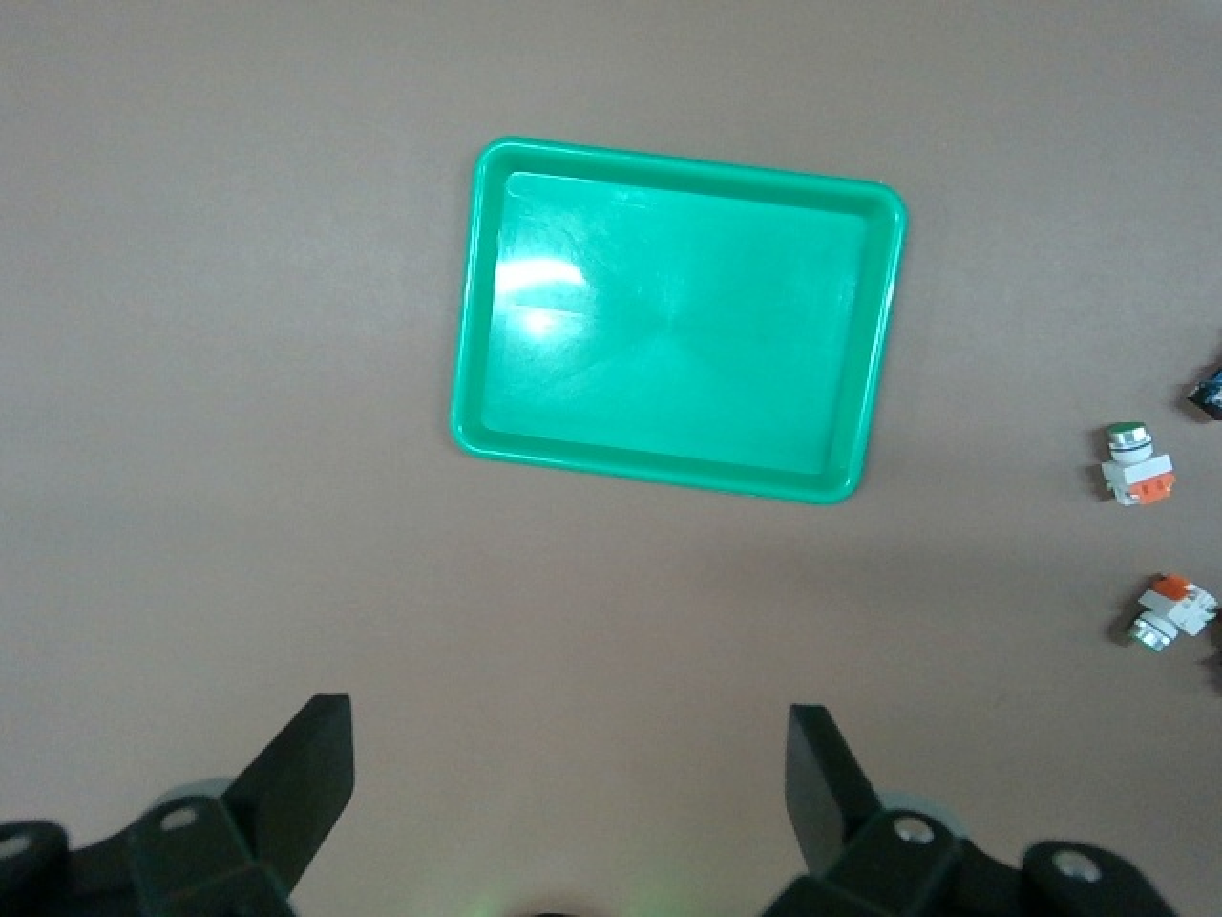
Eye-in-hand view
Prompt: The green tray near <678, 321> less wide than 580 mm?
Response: Yes

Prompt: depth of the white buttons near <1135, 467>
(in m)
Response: 0.585 m

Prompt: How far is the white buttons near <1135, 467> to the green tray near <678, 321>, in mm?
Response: 382 mm

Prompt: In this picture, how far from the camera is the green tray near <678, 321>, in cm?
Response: 60.7 cm

